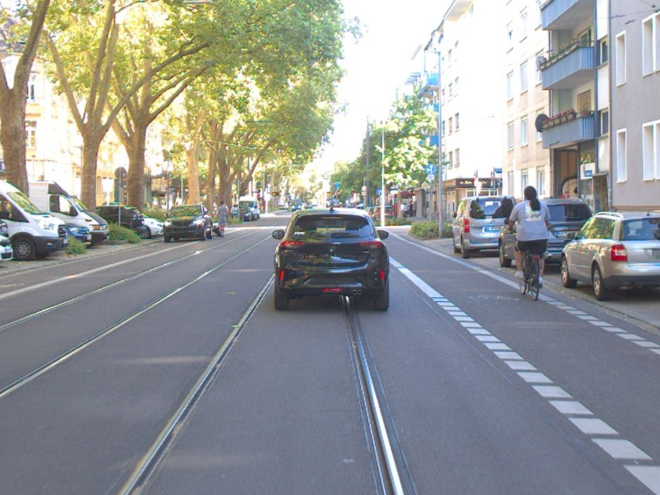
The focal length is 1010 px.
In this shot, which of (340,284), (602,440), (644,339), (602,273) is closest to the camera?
(602,440)

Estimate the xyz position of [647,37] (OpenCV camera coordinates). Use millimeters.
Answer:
(10694, -6717, 33560)

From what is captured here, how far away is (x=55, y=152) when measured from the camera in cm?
7918

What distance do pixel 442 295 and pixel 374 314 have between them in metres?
3.68

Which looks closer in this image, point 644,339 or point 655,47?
point 644,339

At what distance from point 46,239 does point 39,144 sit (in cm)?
4932

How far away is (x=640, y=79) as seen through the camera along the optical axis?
3408 centimetres

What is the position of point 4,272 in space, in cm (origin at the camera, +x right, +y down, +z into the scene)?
(-814, 60, 2532)

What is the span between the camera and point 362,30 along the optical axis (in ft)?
188

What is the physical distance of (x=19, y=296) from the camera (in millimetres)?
17978

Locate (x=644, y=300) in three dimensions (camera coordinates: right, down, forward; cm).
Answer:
(529, 84, 1696)

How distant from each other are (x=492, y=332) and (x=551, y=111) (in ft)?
121

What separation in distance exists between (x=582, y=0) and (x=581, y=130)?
506 centimetres

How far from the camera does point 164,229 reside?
5141 centimetres

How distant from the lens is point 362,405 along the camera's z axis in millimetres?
7821

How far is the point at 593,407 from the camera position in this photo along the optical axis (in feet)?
26.4

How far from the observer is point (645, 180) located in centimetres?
3379

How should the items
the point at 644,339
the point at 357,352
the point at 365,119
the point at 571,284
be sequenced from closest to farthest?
the point at 357,352 < the point at 644,339 < the point at 571,284 < the point at 365,119

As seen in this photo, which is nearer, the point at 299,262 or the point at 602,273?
the point at 299,262

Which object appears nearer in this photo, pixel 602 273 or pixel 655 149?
pixel 602 273

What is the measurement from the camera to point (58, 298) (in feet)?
56.3

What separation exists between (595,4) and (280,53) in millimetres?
14299

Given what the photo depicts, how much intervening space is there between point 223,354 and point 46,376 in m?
2.04
